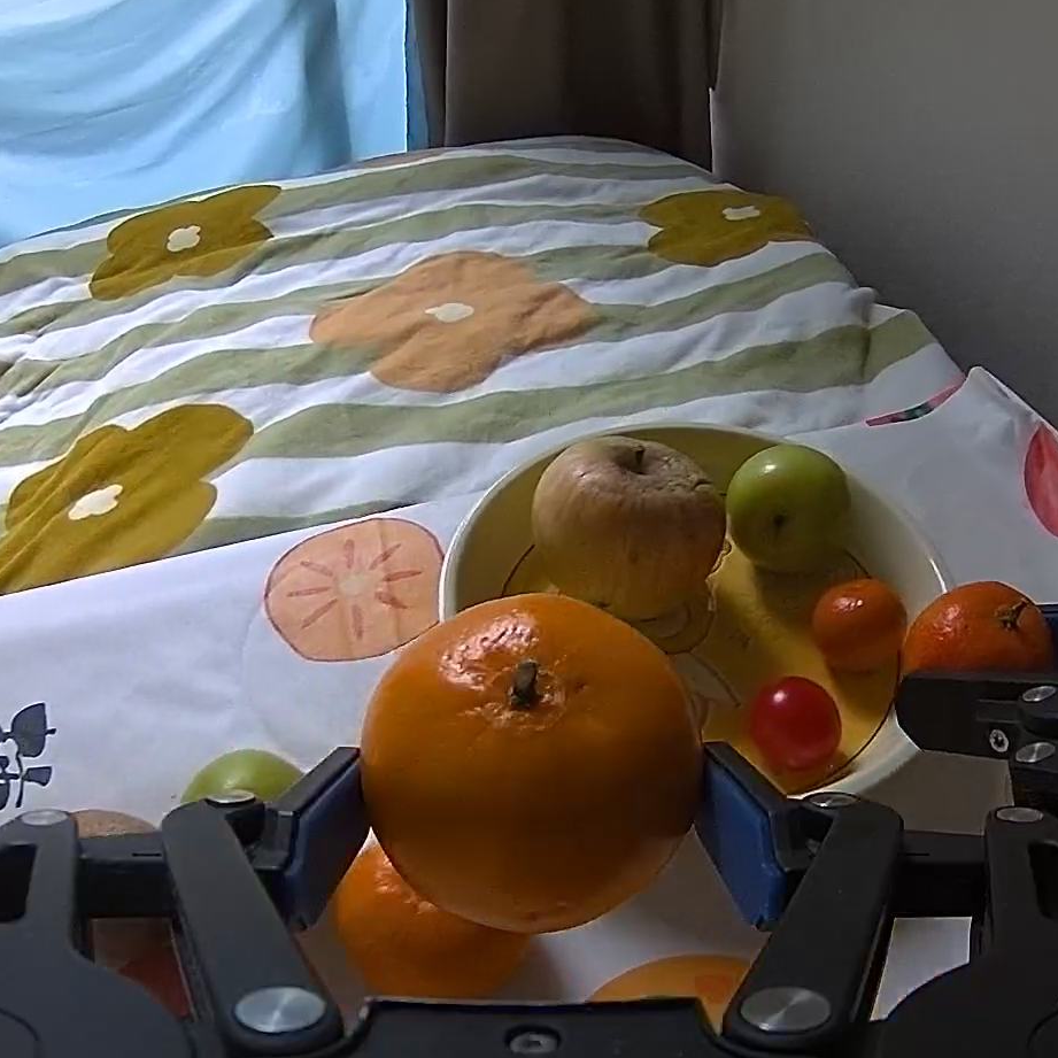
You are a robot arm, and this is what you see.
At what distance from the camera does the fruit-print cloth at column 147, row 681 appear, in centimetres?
33.5
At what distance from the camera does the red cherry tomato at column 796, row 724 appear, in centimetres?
27.9
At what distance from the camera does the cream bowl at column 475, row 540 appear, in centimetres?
34.3
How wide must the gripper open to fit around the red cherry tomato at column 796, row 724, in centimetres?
3.0
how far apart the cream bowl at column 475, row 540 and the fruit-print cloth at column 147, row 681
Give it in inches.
6.0
